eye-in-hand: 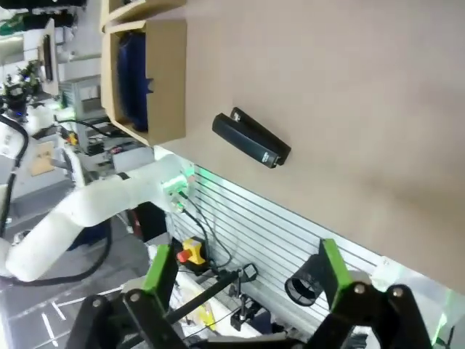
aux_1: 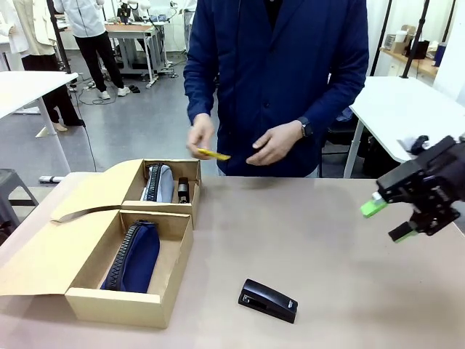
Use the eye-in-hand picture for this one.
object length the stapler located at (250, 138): 119 millimetres.
